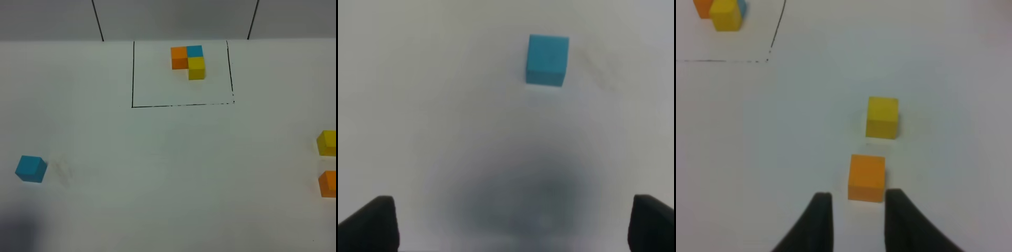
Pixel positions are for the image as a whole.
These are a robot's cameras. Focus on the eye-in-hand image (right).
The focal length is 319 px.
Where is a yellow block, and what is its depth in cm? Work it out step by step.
Location: (882, 117)
Edges: (880, 138), (884, 97)
Apparent span = √((884 − 880)² + (138 − 97)²) = 41 px
True span ≈ 5.6 cm
Distance from the camera = focal length × true span / apparent span = 319 × 5.6 / 41 = 43.6 cm
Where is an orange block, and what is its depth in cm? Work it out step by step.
Location: (867, 178)
Edges: (865, 201), (869, 155)
Apparent span = √((869 − 865)² + (201 − 155)²) = 46 px
True span ≈ 5.4 cm
Distance from the camera = focal length × true span / apparent span = 319 × 5.4 / 46 = 37.4 cm
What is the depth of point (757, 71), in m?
0.526
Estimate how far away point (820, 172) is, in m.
0.408
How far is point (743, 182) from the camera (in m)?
0.399
